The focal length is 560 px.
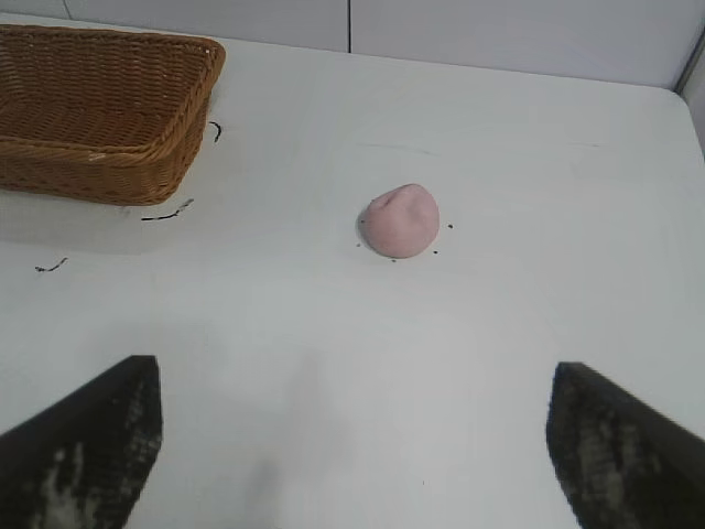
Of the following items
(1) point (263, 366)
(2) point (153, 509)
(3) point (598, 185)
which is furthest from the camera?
(3) point (598, 185)

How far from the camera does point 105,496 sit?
99 millimetres

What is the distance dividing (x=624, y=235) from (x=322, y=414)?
0.998 ft

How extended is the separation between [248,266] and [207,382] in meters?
0.107

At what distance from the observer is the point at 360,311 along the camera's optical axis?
43.2 centimetres

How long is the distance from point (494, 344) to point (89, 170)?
34.4cm

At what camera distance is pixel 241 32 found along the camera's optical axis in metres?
0.711

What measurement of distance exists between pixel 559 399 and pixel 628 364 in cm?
32.5

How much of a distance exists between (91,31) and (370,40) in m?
0.306

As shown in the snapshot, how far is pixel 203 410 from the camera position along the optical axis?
1.231 ft

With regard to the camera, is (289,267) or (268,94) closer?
(289,267)

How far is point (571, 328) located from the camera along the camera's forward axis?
1.389 ft

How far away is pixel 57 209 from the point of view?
1.644 feet

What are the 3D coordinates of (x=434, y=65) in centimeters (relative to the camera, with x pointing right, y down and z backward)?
(9.5, -22.6, -68.5)

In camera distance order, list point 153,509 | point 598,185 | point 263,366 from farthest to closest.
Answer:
1. point 598,185
2. point 263,366
3. point 153,509

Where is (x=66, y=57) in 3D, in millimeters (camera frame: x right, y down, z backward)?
(-293, -197, -578)

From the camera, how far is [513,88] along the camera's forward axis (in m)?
0.651

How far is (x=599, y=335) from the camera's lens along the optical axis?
0.420m

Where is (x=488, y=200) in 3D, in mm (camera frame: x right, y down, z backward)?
(121, -48, -519)

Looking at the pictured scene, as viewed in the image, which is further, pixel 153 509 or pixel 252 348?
pixel 252 348

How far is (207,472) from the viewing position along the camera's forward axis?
1.139ft

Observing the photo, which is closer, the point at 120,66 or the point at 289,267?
the point at 289,267

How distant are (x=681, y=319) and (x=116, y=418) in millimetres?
438
